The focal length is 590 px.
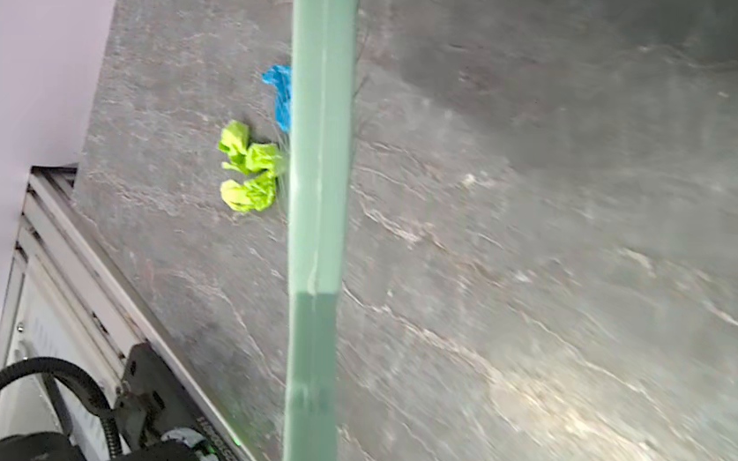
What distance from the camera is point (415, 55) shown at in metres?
0.28

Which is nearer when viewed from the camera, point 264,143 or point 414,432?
point 414,432

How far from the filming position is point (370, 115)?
11.48 inches

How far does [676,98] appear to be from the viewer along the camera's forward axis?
21.4cm

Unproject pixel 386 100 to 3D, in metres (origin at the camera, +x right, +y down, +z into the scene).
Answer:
(0.007, -0.058, 0.285)

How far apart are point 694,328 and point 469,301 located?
82 mm

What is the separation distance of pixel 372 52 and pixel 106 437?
1.053 feet

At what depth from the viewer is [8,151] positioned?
50.4 centimetres

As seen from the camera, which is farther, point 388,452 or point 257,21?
point 257,21

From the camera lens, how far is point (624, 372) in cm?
22.8

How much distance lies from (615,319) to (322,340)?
0.529ft

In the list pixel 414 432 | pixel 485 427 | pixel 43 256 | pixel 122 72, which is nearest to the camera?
pixel 485 427

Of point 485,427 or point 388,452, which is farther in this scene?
point 388,452

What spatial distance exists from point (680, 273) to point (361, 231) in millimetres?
137

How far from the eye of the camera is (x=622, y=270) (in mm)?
227

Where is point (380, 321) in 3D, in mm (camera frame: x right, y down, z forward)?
(4, 41, 293)

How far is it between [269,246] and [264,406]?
88 millimetres

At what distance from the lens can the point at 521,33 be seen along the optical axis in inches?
9.62

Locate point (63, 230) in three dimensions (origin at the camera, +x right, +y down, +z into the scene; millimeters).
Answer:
(-272, 0, 500)

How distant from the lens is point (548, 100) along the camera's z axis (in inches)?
9.42

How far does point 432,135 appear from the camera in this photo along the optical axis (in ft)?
0.89

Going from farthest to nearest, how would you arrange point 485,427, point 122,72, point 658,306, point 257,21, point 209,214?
1. point 122,72
2. point 209,214
3. point 257,21
4. point 485,427
5. point 658,306

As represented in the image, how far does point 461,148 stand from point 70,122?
0.42 metres
